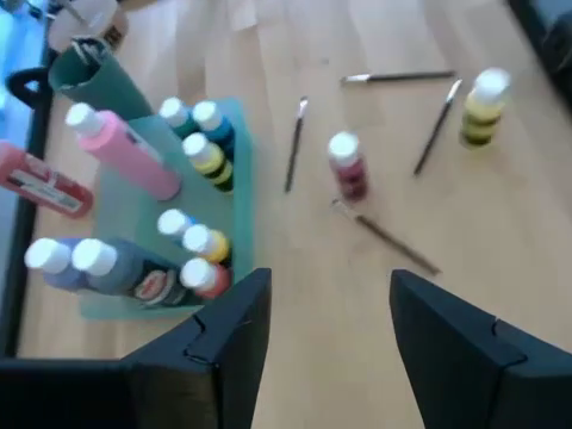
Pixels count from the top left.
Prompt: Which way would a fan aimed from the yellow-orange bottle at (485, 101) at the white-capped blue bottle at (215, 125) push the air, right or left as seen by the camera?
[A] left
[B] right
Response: [A]

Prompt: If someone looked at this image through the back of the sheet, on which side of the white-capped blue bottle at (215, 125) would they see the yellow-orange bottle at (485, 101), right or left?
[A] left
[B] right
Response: [A]

